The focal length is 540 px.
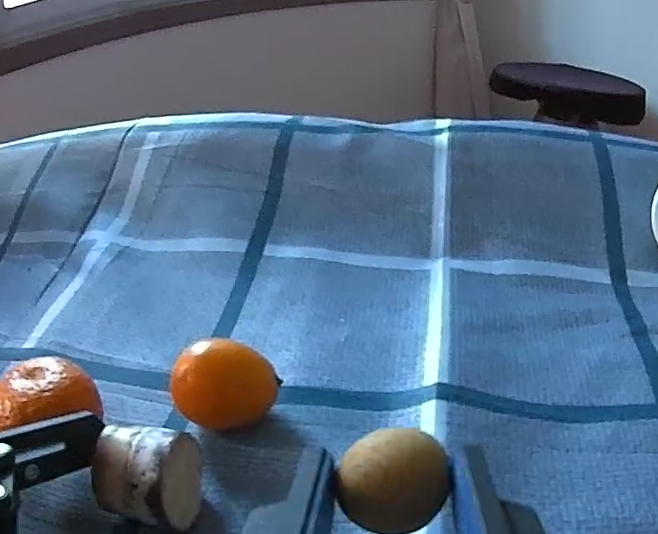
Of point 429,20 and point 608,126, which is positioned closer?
point 608,126

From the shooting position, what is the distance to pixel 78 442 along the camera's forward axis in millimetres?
152

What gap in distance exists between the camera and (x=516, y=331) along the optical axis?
0.781 ft

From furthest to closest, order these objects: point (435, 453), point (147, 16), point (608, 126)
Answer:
point (608, 126) > point (147, 16) > point (435, 453)

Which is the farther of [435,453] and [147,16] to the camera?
[147,16]

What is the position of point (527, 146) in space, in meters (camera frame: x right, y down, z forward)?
(0.122, -0.078, 0.312)

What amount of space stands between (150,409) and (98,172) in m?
0.23

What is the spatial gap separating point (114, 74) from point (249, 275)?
1200 millimetres

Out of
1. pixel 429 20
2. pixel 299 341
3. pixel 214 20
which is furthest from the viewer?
pixel 429 20

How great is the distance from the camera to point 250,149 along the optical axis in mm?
351

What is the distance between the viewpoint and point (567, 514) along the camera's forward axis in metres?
0.15

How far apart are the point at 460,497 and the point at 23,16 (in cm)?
139.3

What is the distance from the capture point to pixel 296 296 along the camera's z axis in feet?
0.90

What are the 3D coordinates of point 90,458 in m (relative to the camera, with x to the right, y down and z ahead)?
(-0.081, 0.060, 0.155)

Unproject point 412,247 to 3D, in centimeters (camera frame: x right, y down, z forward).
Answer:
(4.7, -1.1, 30.0)

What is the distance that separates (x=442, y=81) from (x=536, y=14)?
567 millimetres

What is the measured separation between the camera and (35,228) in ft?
1.15

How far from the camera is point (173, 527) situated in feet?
0.49

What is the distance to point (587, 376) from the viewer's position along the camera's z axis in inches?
8.25

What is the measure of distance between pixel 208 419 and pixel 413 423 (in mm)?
77

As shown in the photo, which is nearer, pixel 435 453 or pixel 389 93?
pixel 435 453

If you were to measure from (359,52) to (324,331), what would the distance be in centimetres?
188.2

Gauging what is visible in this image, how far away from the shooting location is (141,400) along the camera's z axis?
217 mm
